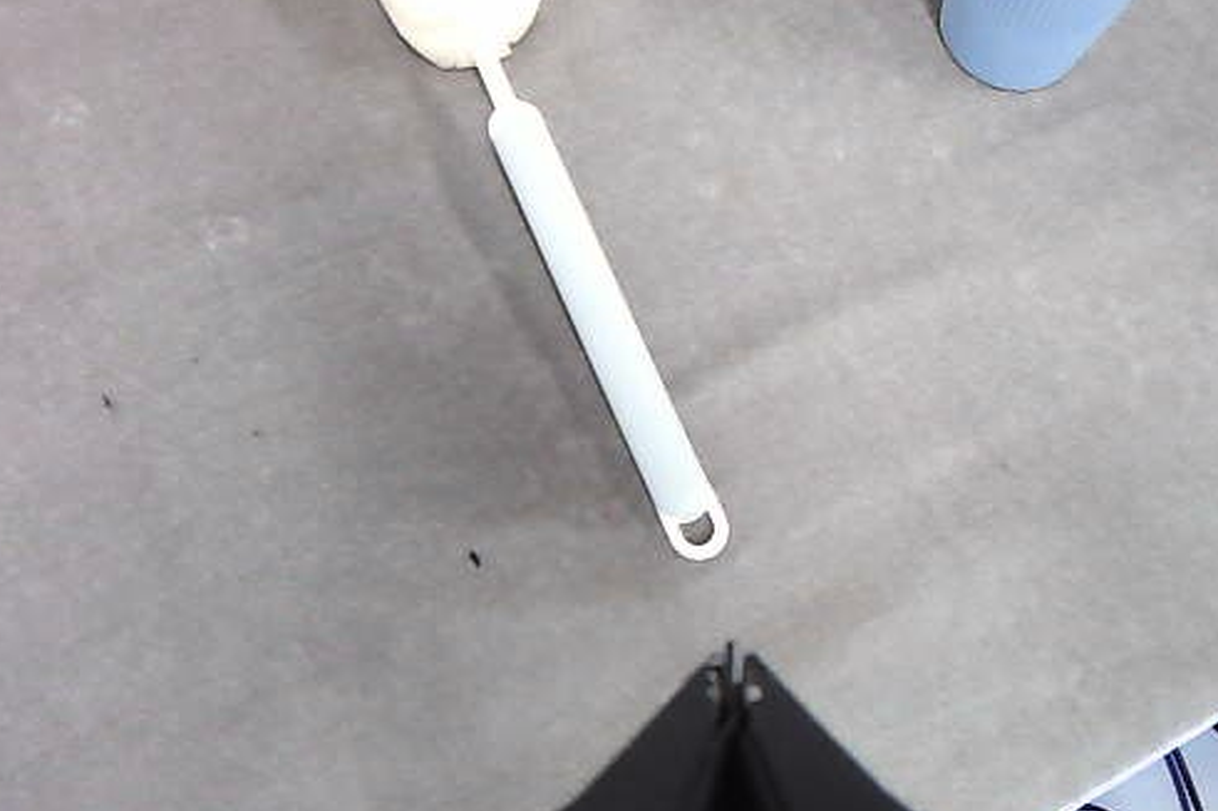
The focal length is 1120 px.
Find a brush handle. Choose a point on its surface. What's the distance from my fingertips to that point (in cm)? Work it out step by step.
Where the fingertips would meet: at (733, 692), depth ~ 13.3 cm
Brush handle: at (683, 499), depth ~ 35.4 cm
Forward = object depth - fingertip depth = 35.4 - 13.3 = 22.1 cm
Right of the fingertips ~ -1.6 cm
Down from the fingertips ~ -1.6 cm
Total distance = sqrt(forward**2 + right**2 + down**2) = sqrt(22.1**2 + (-1.6)**2 + (-1.6)**2) = 22.2 cm
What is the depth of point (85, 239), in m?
0.37
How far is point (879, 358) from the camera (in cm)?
39.0
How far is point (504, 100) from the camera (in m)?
0.38
